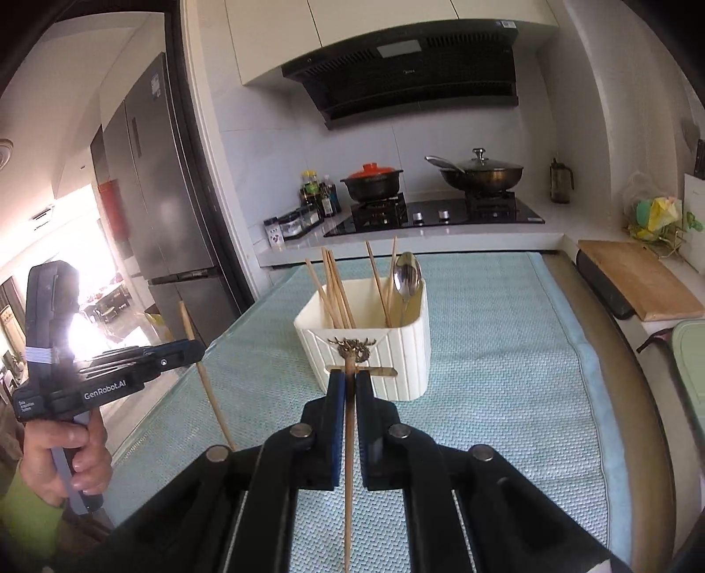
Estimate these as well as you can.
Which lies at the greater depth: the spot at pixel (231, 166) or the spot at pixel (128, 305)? the spot at pixel (128, 305)
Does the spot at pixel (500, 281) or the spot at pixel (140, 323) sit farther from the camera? the spot at pixel (140, 323)
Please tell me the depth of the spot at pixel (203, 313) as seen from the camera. ~1221 millimeters
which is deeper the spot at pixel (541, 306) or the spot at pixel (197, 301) the spot at pixel (197, 301)
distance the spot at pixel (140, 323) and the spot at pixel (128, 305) ~1086 millimeters
